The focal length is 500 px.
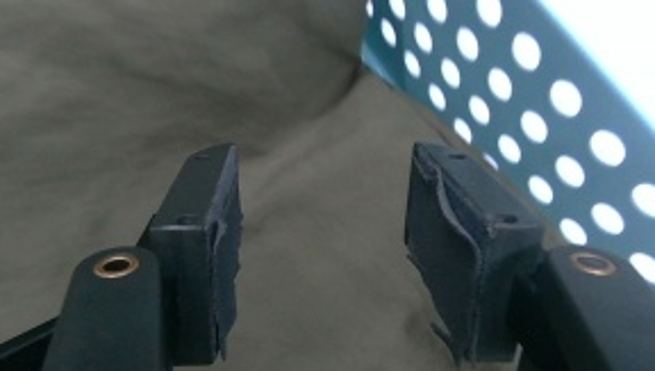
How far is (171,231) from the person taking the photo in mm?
74

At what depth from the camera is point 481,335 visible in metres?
0.087

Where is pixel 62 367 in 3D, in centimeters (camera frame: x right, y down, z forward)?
(-3.0, 2.0, 5.2)

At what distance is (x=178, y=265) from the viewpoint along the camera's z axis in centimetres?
7.5

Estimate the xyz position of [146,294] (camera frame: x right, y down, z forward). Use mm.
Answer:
(-25, 15, 66)

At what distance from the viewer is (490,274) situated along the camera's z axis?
8.6 cm

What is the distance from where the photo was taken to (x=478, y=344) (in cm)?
8.7

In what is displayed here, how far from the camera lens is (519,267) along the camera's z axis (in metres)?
0.087

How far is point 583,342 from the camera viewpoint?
6.7 centimetres

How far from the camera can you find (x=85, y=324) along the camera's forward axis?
2.32 inches

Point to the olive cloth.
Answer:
(148, 78)
